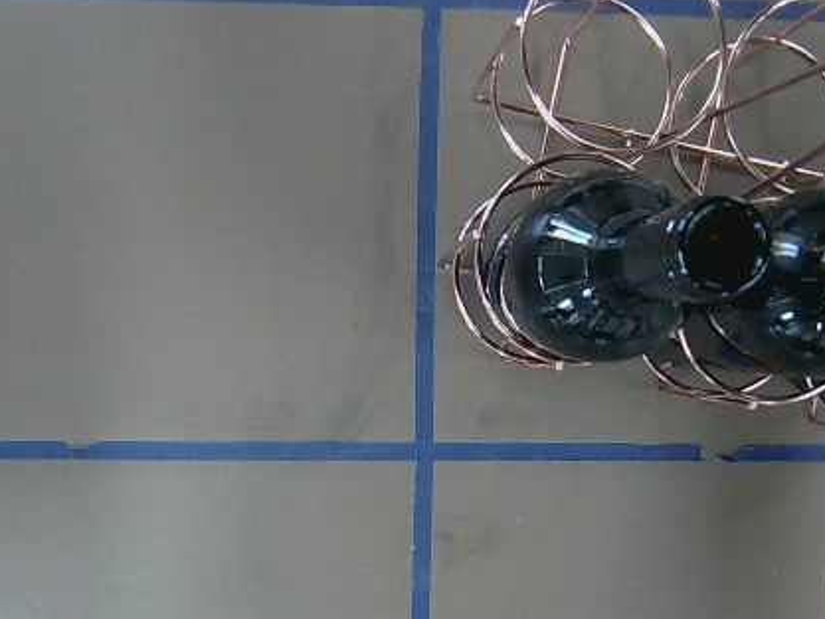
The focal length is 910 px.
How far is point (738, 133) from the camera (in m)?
0.491
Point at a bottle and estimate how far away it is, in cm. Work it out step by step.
Location: (600, 264)
Edge pixels: (580, 178), (669, 330)
Apparent span = √((669 - 580)² + (330 - 178)²) = 176 px
True span ≈ 6.4 cm
Depth = focal length · true span / apparent span = 910 · 6.4 / 176 = 33.1 cm
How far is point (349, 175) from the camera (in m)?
0.481
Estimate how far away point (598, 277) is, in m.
0.314
